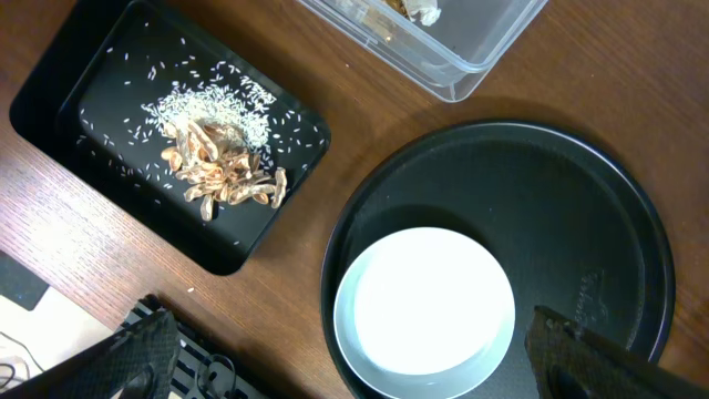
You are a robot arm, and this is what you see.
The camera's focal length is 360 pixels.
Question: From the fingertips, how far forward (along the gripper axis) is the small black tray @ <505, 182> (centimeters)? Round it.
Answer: 28 centimeters

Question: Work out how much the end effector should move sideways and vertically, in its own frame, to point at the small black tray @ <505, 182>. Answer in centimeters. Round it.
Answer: 16 centimeters right, 8 centimeters down

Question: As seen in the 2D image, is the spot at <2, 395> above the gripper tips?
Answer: no

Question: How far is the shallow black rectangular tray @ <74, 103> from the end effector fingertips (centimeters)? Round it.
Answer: 43 centimeters

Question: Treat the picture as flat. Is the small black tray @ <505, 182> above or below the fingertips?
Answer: above

